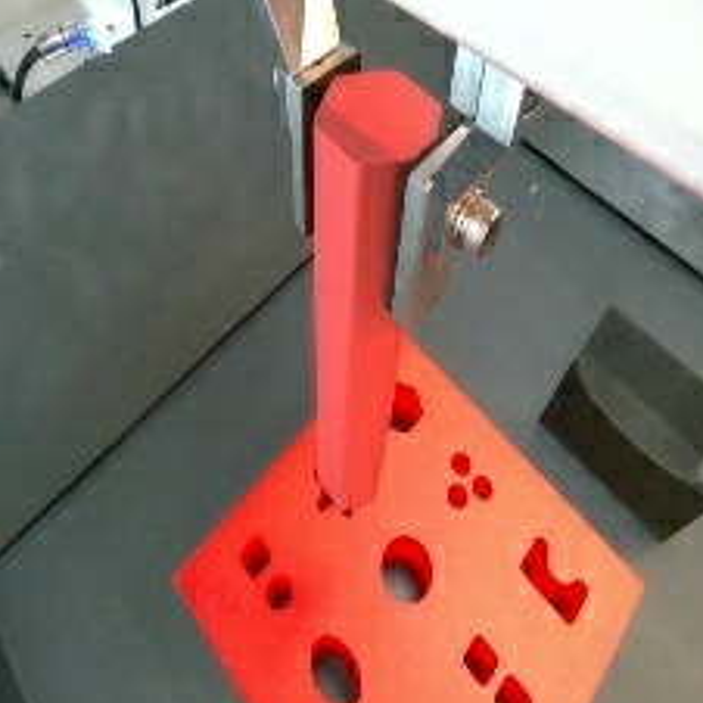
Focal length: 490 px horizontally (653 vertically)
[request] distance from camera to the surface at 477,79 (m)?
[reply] It's 0.10 metres away.
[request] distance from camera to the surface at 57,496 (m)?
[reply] It's 0.39 metres away.
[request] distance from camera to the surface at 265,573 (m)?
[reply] It's 0.33 metres away.
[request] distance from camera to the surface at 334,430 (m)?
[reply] It's 0.20 metres away.
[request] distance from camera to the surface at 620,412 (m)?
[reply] It's 0.44 metres away.
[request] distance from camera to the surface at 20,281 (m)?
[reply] It's 0.36 metres away.
